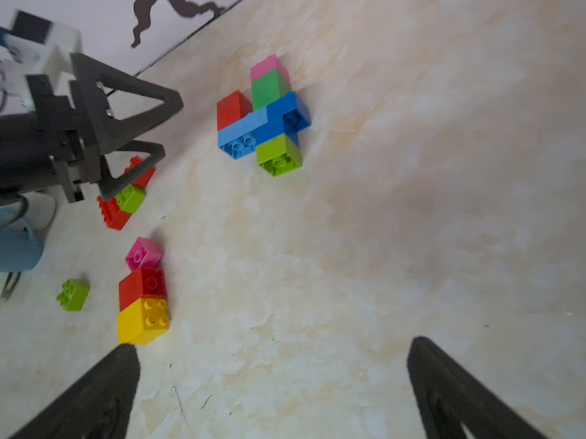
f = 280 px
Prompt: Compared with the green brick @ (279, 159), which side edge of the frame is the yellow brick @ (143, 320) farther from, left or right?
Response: Right.

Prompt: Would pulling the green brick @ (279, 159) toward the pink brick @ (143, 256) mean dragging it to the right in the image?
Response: No.

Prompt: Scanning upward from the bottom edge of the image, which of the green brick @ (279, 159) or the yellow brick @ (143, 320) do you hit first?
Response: The yellow brick.

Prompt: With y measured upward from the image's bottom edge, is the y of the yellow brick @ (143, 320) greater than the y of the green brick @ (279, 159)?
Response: No.

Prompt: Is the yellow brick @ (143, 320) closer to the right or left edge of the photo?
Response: Left.

